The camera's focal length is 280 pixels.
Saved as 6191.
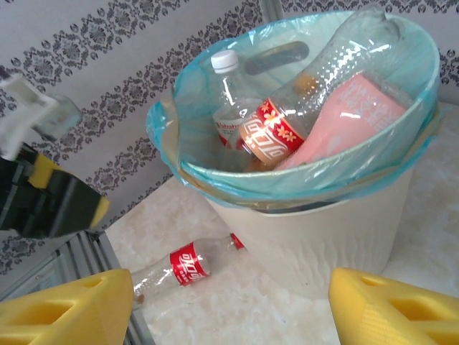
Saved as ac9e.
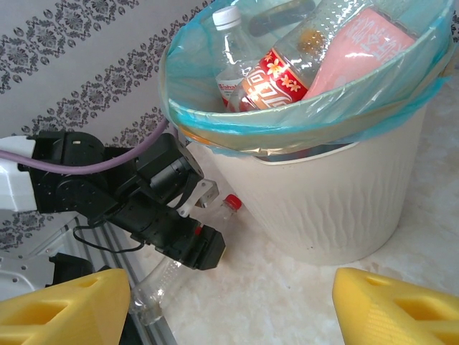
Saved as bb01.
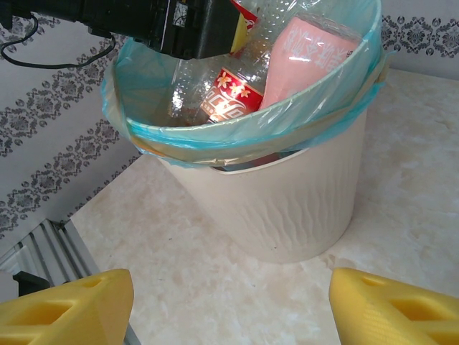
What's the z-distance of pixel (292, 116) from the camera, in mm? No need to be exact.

192 mm

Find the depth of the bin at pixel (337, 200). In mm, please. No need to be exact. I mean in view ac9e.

275 mm

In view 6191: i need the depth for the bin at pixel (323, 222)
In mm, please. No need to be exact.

243 mm

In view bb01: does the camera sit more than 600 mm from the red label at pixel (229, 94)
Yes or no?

no

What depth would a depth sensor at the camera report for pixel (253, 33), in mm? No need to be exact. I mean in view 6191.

360 mm

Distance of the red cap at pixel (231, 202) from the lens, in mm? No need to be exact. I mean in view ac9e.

478 mm

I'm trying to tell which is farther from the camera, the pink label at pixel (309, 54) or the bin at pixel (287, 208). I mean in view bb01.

the bin

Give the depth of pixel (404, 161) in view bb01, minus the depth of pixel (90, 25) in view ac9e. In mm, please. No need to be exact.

-89 mm

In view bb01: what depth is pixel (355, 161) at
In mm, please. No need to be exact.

301 mm

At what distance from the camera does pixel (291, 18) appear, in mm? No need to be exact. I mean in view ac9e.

377 mm

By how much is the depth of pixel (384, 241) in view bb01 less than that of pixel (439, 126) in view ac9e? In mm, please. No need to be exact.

84 mm

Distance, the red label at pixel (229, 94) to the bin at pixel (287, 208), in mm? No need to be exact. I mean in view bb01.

128 mm

